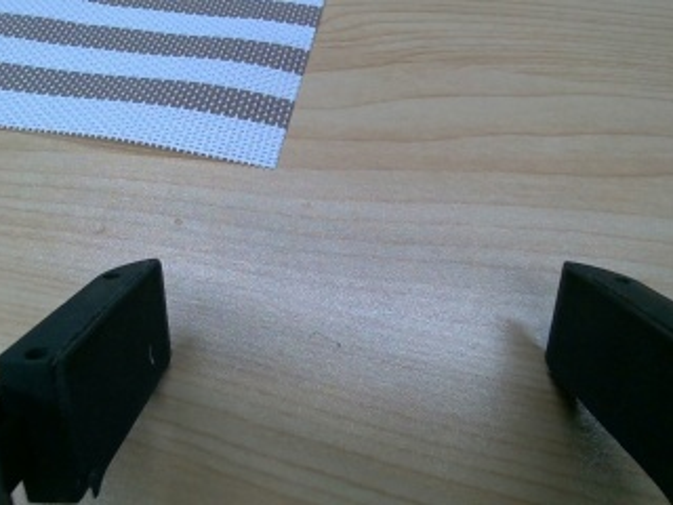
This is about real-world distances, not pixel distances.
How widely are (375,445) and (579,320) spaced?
4.6cm

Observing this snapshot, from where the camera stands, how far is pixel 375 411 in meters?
0.097

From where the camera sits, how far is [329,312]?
10.7cm

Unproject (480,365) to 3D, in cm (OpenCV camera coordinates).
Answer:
(3.2, 2.5, 10.3)

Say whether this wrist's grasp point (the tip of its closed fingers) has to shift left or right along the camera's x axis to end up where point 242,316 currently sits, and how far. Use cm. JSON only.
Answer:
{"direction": "left", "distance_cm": 2.6}

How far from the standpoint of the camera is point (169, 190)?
121 millimetres

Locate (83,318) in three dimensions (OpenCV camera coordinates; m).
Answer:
(-0.037, 0.010, 0.064)

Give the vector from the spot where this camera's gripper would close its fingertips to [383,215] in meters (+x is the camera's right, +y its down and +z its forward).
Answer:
(0.008, -0.016, 0.007)

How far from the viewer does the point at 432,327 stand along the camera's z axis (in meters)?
0.106

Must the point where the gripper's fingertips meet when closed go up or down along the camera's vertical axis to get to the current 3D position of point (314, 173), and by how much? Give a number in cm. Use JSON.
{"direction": "up", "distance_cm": 2.8}

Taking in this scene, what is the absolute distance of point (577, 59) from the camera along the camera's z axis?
152mm

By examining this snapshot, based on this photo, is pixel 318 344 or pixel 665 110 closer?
pixel 318 344

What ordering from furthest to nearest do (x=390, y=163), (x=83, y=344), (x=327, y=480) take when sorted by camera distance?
(x=390, y=163), (x=327, y=480), (x=83, y=344)

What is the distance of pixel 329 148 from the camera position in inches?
5.10

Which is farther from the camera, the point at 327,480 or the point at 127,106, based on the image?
the point at 127,106

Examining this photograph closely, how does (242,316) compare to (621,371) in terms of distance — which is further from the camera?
(242,316)

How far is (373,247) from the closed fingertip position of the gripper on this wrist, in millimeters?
10

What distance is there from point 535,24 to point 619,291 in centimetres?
12.3

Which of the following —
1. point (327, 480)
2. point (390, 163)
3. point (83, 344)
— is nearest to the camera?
point (83, 344)

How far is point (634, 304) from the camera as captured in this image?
7.0 cm

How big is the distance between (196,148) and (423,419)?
0.092 m

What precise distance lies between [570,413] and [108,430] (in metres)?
0.090

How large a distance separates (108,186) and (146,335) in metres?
0.061

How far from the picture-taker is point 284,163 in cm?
12.7

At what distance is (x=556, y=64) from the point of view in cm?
15.0

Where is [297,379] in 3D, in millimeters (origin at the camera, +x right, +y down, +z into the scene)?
(-9, 28, 99)

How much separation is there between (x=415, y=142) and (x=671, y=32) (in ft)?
0.347
